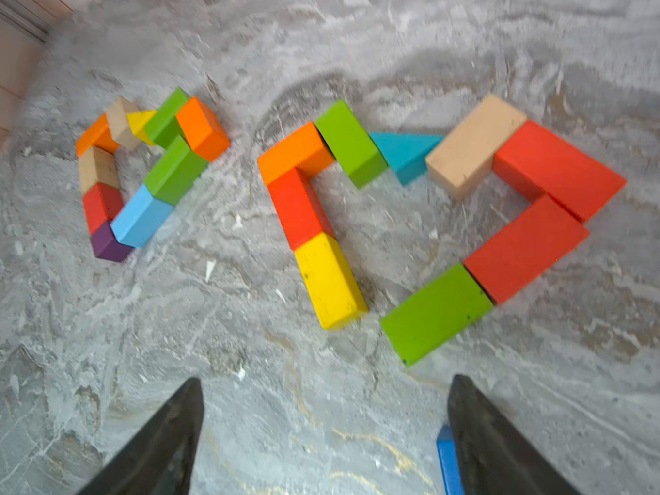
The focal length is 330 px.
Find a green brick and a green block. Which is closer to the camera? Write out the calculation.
Green brick: pixel (174, 173), depth ≈ 33.4 cm
Green block: pixel (448, 304), depth ≈ 19.3 cm
Depths: 19.3 < 33.4
Closer: green block
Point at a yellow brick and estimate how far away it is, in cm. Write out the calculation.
Position in the image: (335, 296)
Edges: (309, 240), (347, 323)
Apparent size = √((347 − 309)² + (323 − 240)²) = 91 px
Real size ≈ 6.1 cm
Depth = focal length × real size ÷ apparent size = 330 × 6.1 ÷ 91 = 22.1 cm
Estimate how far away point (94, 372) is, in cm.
33.2
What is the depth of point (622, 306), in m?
0.183
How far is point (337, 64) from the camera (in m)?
0.323
